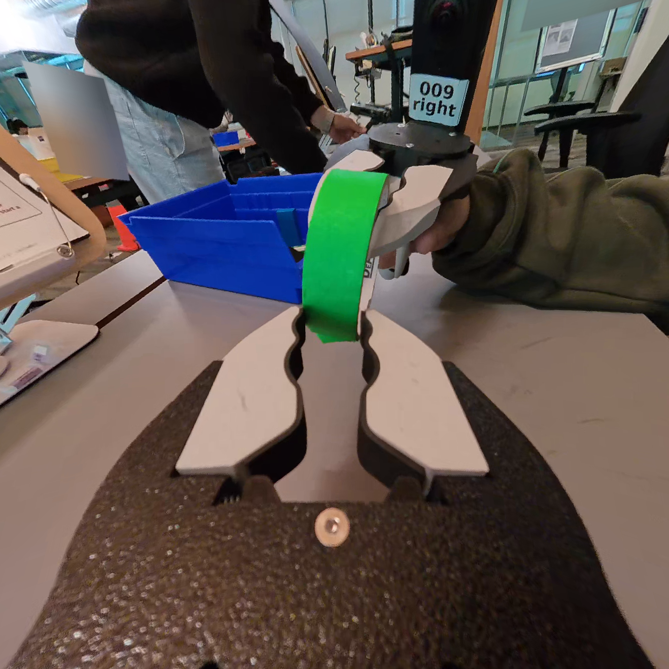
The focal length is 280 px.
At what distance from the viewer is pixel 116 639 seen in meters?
0.038

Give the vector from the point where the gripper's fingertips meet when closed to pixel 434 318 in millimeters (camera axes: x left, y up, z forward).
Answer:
(-102, 5, 140)

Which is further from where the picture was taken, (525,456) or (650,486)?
(650,486)

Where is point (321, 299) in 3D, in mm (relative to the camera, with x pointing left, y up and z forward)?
(6, 15, 123)

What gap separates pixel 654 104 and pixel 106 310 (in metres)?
1.514

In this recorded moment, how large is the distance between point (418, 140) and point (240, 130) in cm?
396.7

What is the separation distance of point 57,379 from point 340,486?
31.8cm

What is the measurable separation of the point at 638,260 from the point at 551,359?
0.120 metres

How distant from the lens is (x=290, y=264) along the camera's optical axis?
29.5cm

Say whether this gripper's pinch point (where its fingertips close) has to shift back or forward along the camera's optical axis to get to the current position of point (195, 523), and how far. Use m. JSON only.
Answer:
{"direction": "back", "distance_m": 0.094}

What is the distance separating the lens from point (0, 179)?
26.9 cm

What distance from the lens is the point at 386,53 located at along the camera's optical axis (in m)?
2.133

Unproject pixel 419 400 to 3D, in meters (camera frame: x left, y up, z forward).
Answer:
(-0.024, -0.018, 0.079)

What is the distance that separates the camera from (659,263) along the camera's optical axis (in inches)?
9.31

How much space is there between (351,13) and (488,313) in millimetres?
7380

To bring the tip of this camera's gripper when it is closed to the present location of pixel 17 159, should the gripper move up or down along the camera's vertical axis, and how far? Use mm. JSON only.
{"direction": "up", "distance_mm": 170}

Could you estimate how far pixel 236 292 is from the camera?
386 mm

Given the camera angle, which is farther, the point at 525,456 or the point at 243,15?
the point at 243,15

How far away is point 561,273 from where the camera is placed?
256 mm

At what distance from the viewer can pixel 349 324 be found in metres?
0.127

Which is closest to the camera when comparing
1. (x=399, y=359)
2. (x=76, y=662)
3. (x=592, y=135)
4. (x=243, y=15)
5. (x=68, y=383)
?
(x=76, y=662)

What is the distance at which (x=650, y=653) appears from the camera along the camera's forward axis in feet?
0.350

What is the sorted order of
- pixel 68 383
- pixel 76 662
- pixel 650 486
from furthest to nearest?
pixel 68 383 → pixel 650 486 → pixel 76 662

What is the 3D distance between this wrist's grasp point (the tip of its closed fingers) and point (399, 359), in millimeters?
58

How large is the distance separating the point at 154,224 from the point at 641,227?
0.506 metres

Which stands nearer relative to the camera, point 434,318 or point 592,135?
point 434,318

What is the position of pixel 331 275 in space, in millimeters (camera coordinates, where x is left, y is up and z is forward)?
(1, 24, 117)
